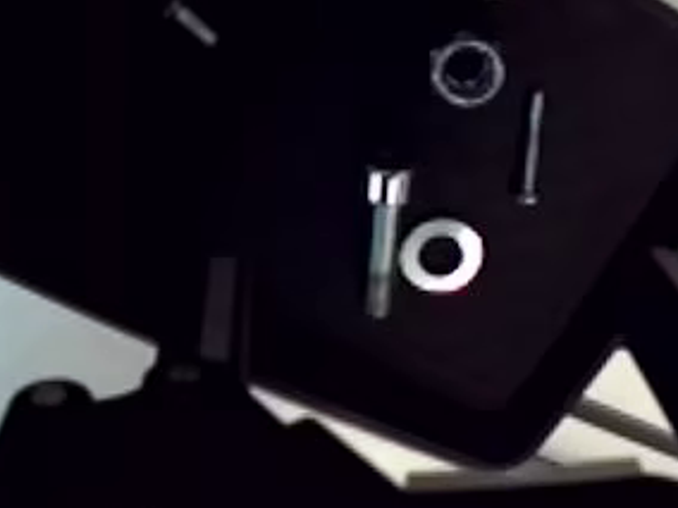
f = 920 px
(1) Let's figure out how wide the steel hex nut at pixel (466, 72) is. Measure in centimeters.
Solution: 2cm
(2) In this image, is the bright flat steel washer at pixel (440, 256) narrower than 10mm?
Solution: no
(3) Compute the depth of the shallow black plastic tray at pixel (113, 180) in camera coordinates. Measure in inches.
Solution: 10in
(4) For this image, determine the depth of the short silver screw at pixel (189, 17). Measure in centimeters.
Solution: 23cm
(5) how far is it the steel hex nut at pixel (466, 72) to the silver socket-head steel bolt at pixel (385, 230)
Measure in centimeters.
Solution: 5cm
